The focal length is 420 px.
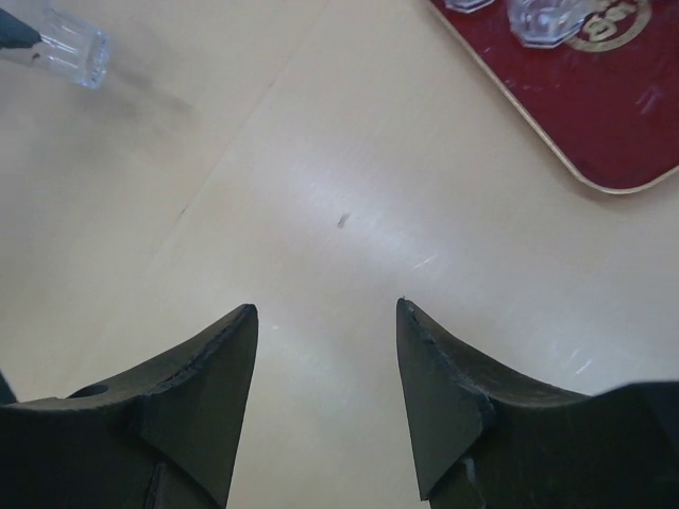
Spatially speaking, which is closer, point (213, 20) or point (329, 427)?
point (329, 427)

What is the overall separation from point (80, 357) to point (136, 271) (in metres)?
0.10

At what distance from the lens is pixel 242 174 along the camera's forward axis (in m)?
0.37

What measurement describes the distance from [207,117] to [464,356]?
14.72 inches

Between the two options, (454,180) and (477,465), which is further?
(454,180)

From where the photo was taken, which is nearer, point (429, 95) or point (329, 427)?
point (329, 427)

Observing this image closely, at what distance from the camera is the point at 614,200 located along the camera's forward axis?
0.848ft

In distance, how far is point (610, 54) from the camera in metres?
0.28

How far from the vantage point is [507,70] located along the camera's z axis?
0.30 metres

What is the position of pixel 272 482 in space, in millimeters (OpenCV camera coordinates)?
(-49, 167, 304)

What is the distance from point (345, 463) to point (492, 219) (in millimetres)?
195

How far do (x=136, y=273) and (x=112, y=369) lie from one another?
0.09 meters

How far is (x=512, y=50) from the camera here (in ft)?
0.98

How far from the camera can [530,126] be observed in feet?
0.94

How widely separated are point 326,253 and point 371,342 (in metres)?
0.08

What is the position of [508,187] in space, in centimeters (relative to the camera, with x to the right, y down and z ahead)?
(11.5, -4.5, 28.4)

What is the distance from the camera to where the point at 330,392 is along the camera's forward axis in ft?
0.99

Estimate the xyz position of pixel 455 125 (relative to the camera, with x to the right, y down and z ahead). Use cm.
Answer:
(8.5, -9.4, 30.7)

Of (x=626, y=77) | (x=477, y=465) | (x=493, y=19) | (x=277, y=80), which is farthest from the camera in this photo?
(x=277, y=80)

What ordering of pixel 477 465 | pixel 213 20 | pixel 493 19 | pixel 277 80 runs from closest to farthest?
pixel 477 465
pixel 493 19
pixel 277 80
pixel 213 20

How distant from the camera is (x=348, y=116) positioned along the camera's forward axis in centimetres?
34.2

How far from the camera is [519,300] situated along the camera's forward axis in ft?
0.88

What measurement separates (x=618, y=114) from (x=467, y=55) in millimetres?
113
